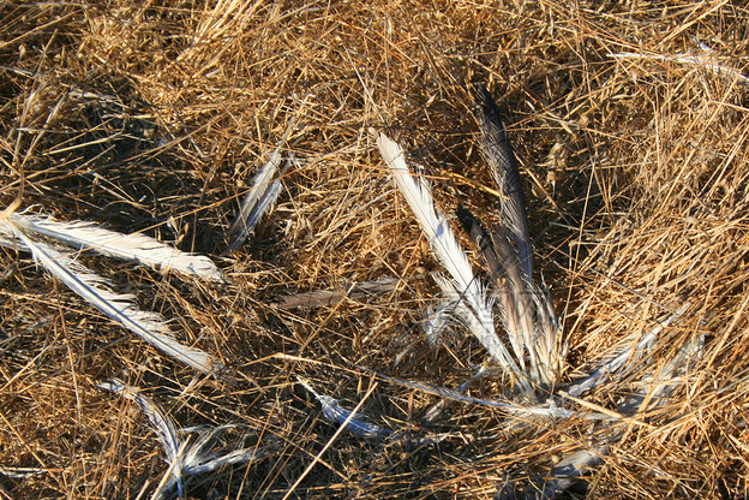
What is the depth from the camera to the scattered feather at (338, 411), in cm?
216.2
